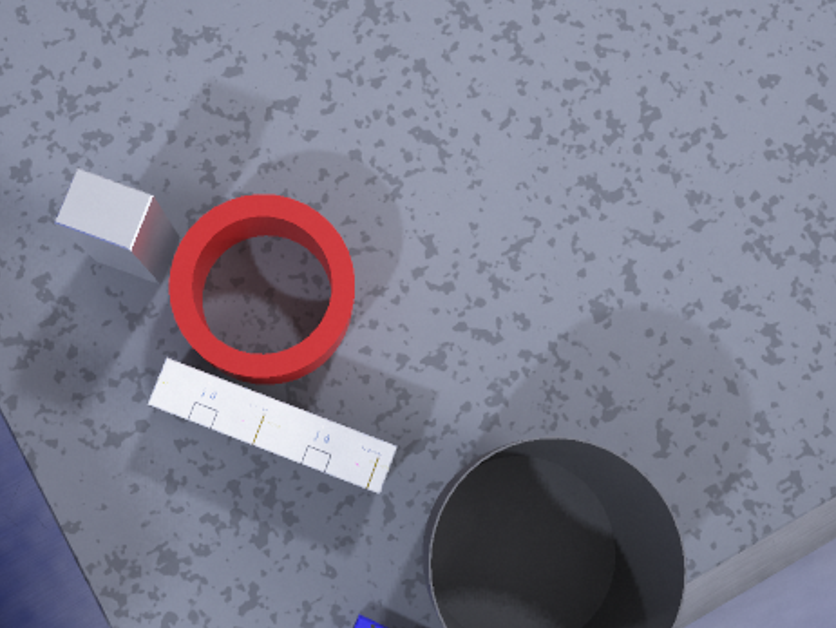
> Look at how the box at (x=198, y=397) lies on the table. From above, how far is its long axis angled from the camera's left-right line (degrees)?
20
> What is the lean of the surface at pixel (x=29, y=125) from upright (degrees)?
90
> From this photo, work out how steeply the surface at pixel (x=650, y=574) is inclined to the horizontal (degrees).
86
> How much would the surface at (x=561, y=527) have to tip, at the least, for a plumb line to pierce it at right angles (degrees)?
0
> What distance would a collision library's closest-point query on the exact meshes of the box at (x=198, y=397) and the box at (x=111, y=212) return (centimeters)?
4.9
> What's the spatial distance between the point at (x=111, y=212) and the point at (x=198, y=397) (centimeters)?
11.1
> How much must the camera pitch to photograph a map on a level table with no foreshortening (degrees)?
10
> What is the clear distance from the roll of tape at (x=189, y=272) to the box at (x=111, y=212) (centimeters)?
1.1
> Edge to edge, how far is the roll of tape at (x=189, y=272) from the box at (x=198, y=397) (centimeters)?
0.5
